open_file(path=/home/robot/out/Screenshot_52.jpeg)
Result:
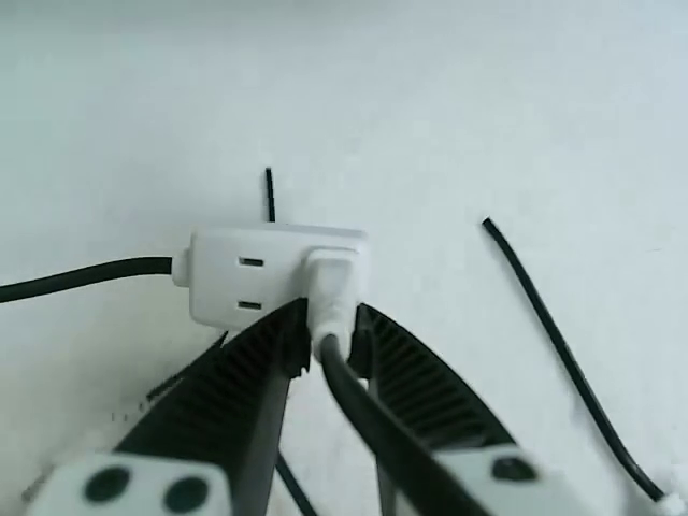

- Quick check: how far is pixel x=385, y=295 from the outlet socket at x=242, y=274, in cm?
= 9.3
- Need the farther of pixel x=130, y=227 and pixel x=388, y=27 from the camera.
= pixel x=388, y=27
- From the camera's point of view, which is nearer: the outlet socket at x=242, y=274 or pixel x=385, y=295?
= outlet socket at x=242, y=274
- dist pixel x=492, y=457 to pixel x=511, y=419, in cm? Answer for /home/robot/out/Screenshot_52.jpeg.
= 13.7
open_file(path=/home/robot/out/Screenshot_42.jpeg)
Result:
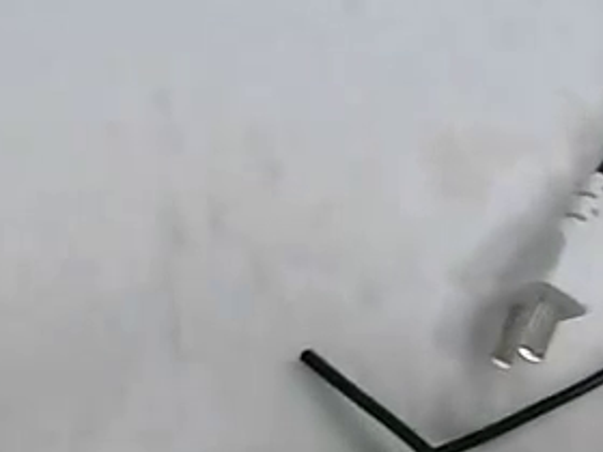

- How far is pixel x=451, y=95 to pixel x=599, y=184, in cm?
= 4.3
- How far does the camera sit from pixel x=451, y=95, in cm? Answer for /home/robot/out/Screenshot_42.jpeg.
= 25.7
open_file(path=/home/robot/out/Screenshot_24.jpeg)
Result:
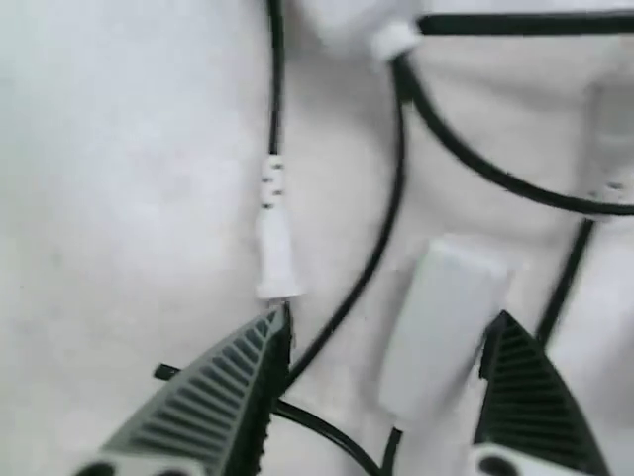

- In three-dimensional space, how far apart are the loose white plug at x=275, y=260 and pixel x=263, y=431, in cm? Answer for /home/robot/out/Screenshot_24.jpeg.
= 5.5
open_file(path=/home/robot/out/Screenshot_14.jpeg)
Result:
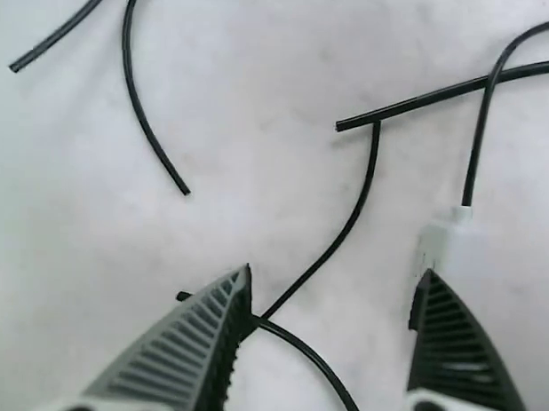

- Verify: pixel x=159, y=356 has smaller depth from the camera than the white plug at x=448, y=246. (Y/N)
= Y
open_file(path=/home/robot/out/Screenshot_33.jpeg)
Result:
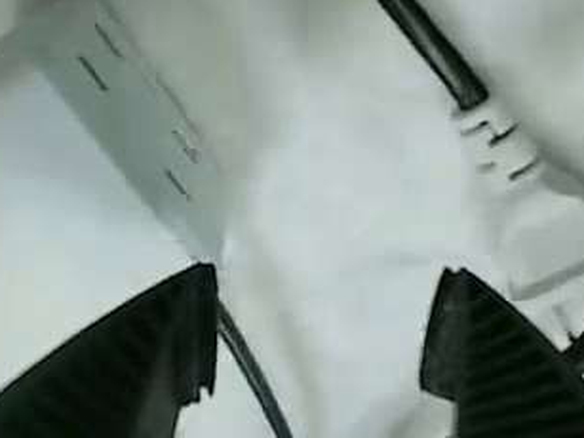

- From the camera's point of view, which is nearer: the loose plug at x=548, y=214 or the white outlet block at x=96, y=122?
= white outlet block
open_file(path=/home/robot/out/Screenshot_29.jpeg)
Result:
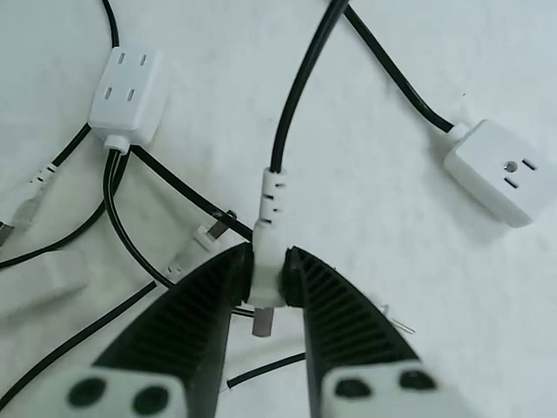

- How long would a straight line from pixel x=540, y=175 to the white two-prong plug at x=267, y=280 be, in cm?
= 13.4
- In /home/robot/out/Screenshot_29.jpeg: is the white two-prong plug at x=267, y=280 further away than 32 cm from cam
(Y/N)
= N
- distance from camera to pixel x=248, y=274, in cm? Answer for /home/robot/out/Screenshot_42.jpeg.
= 24.2
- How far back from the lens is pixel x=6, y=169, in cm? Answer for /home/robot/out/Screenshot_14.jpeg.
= 20.6
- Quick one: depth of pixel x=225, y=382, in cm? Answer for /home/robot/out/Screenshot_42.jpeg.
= 23.4
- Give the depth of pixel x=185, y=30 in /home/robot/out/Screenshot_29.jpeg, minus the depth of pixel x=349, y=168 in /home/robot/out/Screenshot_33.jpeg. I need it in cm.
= 6.7
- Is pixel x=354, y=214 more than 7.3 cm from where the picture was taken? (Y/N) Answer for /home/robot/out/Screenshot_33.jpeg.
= Y
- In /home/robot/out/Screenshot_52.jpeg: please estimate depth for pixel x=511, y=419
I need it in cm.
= 20.4
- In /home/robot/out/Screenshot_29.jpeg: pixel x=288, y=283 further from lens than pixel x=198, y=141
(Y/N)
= N
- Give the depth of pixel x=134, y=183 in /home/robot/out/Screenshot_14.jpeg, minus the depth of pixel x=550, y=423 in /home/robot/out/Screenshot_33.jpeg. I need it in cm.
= 10.1
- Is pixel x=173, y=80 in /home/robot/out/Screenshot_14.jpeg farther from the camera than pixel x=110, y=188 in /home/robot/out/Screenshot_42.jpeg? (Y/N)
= N
